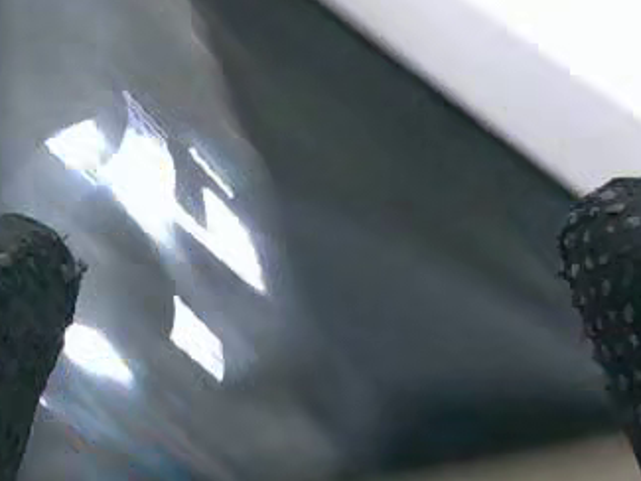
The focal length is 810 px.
Operator: Work out how far the surface at <342, 93> is from the camera's viewpoint. Don't use digits.
Robot: thirty-two centimetres
Operator: the surface at <314, 14> further than 28 centimetres from cam
(Y/N)
Robot: Y
Operator: At what distance from the camera does the surface at <383, 387> appear? Don't use digits.
Robot: twenty-three centimetres
Operator: Which is farther from the spot the photo was taken from, the surface at <283, 28> or the surface at <12, 338>?
Robot: the surface at <283, 28>
